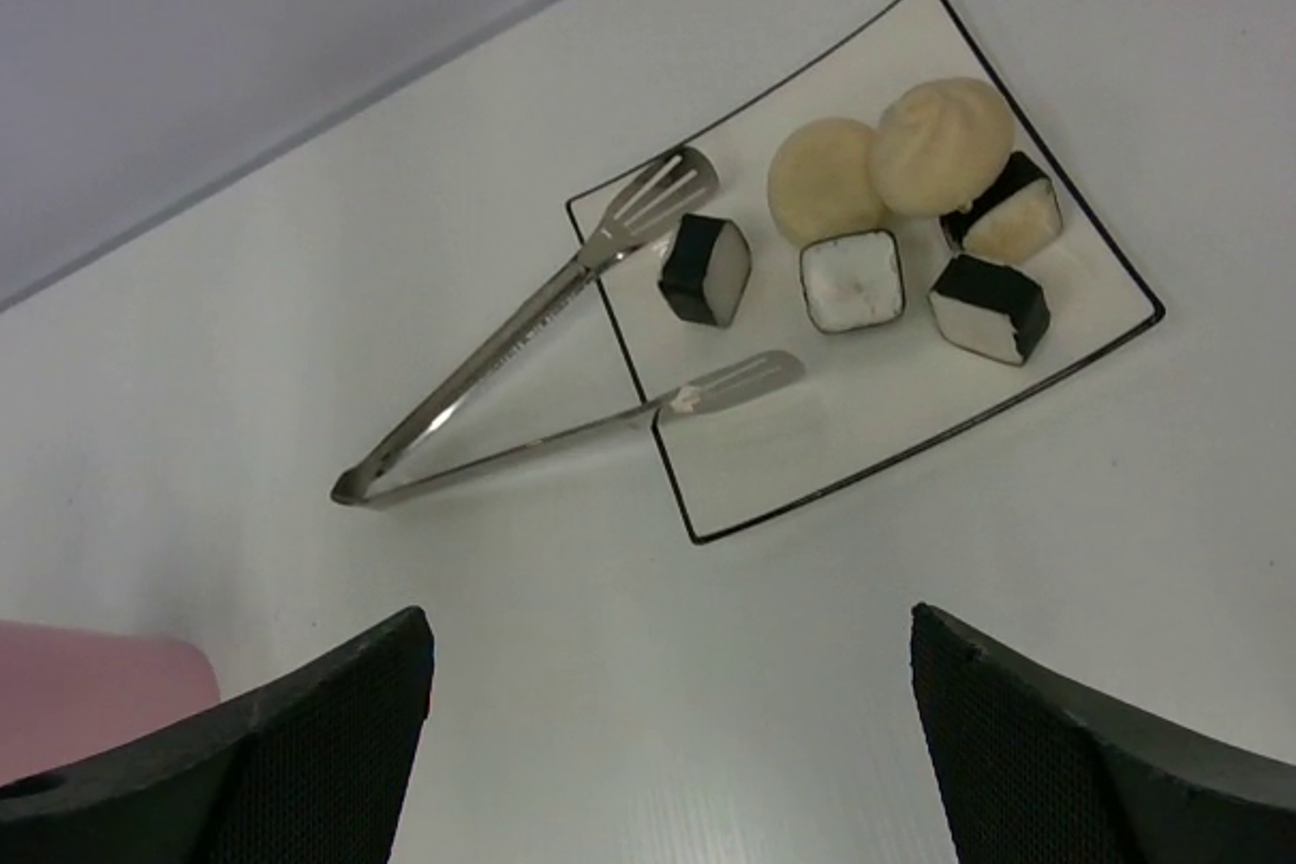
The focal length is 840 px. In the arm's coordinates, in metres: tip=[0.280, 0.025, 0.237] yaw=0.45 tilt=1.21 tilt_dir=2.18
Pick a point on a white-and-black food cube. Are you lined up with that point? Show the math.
White-and-black food cube: pixel (991, 313)
Where the gripper would land if lowered straight down: (877, 710)
Gap right in the image ≈ 0.065 m
Gap up in the image ≈ 0.148 m
Image right, in the arm's axes = (cos(yaw), sin(yaw)) = (cos(0.45), sin(0.45)) = (0.900, 0.435)
Image up, in the arm's axes = (-sin(yaw), cos(yaw)) = (-0.435, 0.900)
Move = gap right · image right + gap up · image up = 0.065 · (0.900, 0.435) + 0.148 · (-0.435, 0.900) = (-0.006, 0.161) m
New position = tip + move = (0.280, 0.025) + (-0.006, 0.161) = (0.274, 0.186) m
Length of the move = √((-0.006)² + 0.161²) = 0.161 m
Lined up (within 0.02 m)? 0.161 ≥ 0.02, so no
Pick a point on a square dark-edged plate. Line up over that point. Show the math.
Square dark-edged plate: pixel (890, 390)
Where the gripper would land if lowered straight down: (877, 710)
Gap right in the image ≈ 0.020 m
Gap up in the image ≈ 0.142 m
Image right, in the arm's axes = (cos(yaw), sin(yaw)) = (cos(0.45), sin(0.45)) = (0.900, 0.435)
Image up, in the arm's axes = (-sin(yaw), cos(yaw)) = (-0.435, 0.900)
Move = gap right · image right + gap up · image up = 0.020 · (0.900, 0.435) + 0.142 · (-0.435, 0.900) = (-0.044, 0.137) m
New position = tip + move = (0.280, 0.025) + (-0.044, 0.137) = (0.236, 0.162) m
Length of the move = √((-0.044)² + 0.137²) = 0.144 m
Lined up already (within 0.02 m)? 0.144 ≥ 0.02, so no
